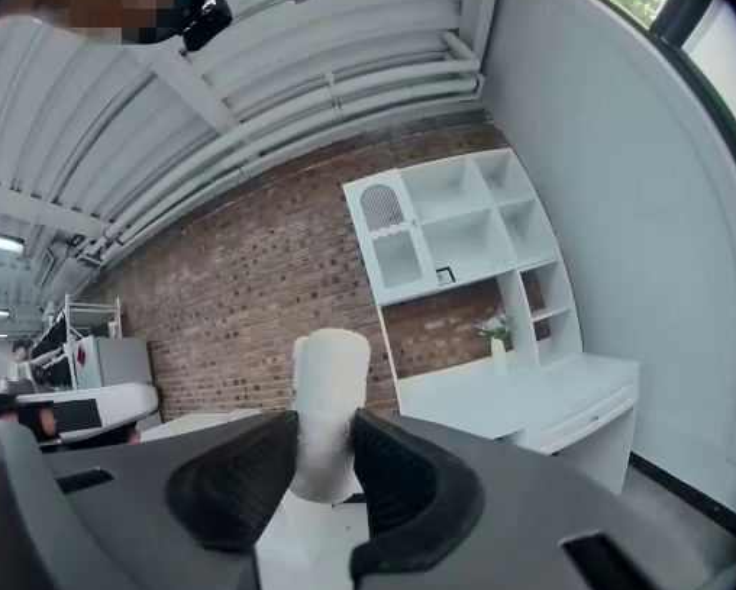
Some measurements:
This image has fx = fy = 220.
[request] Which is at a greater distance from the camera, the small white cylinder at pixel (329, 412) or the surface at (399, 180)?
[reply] The surface at (399, 180).
